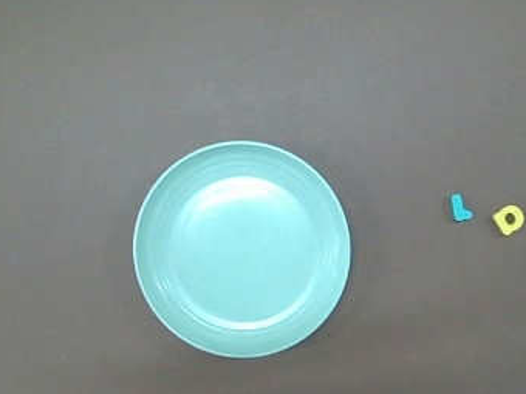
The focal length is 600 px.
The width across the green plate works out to 19.7 cm.
